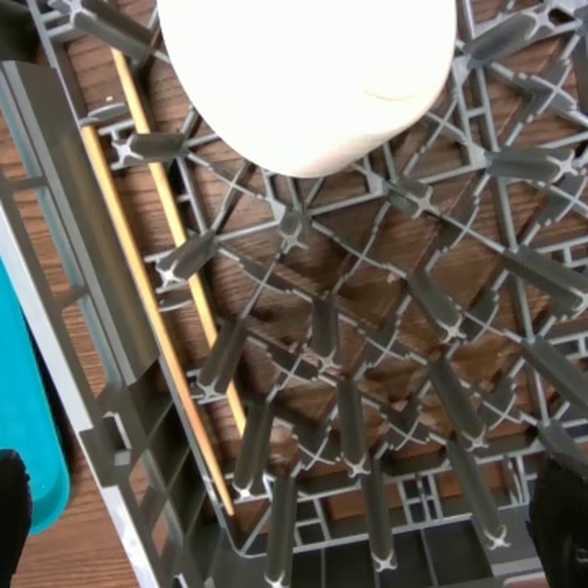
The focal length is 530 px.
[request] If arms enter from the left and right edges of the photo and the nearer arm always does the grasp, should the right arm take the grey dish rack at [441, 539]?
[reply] Yes.
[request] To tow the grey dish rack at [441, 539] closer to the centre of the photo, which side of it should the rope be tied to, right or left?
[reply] Left.
